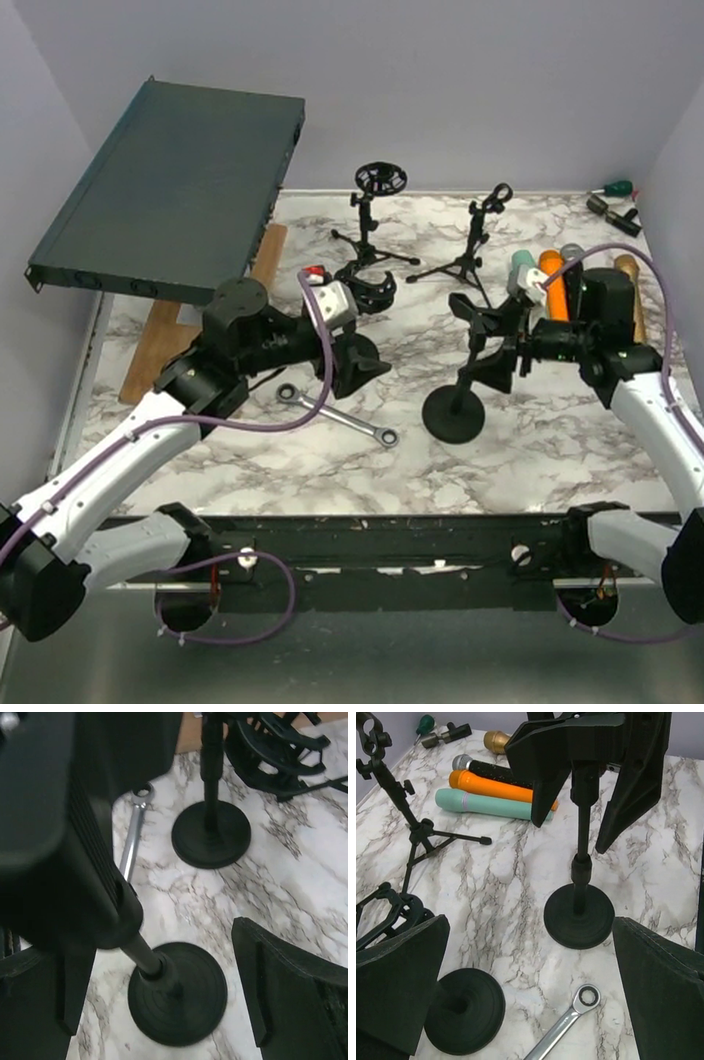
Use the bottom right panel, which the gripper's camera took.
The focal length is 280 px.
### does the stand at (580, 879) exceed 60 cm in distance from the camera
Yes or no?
No.

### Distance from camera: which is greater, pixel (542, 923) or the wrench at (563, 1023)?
Pixel (542, 923).

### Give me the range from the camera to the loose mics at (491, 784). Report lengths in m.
0.588 m.

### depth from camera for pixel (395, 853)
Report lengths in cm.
56.0 cm.

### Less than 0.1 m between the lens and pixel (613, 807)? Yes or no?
No.

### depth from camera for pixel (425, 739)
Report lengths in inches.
28.5 in.

